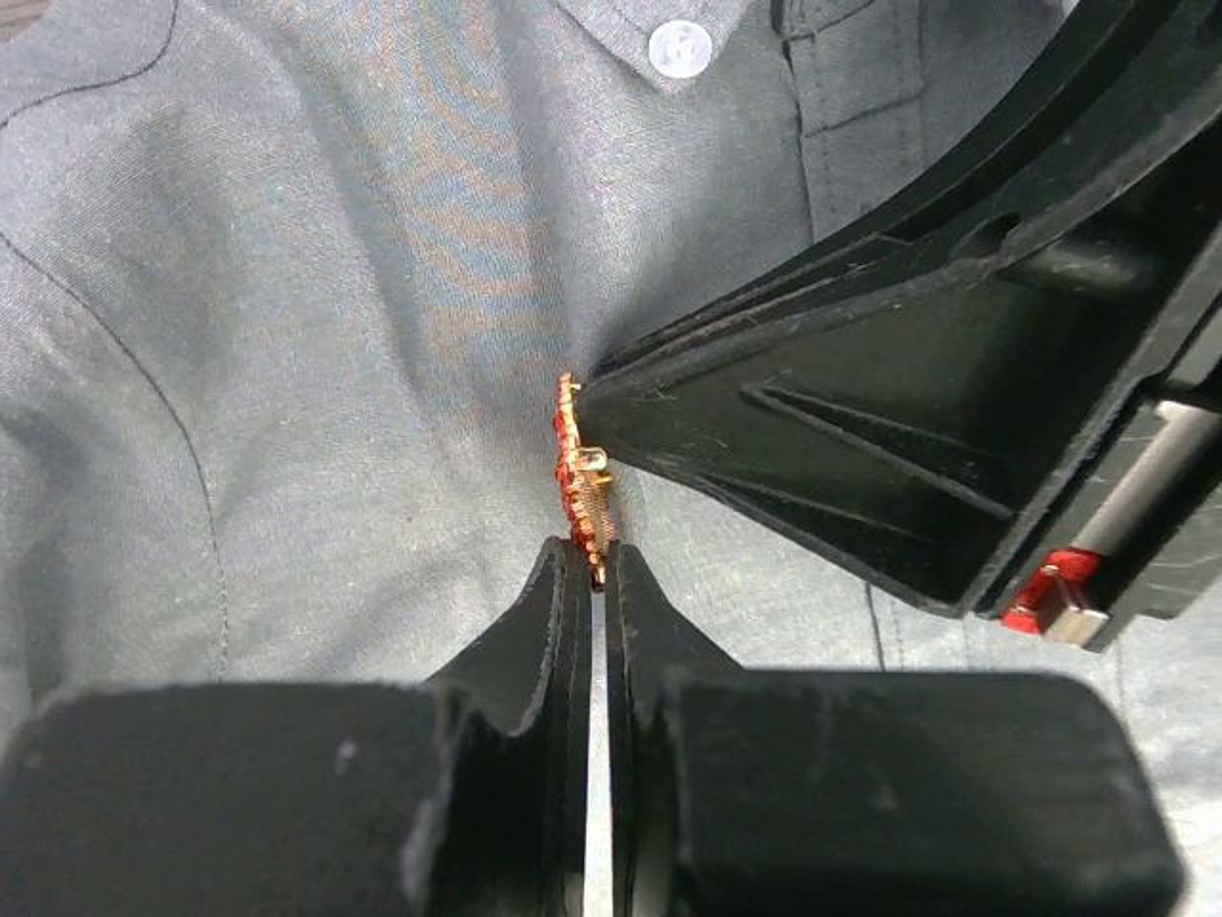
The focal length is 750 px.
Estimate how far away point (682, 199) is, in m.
0.17
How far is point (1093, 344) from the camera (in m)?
0.11
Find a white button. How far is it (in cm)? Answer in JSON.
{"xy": [680, 46], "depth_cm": 14.7}
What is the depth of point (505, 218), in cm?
16.5
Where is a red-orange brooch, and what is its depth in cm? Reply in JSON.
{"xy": [583, 476], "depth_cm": 14.8}
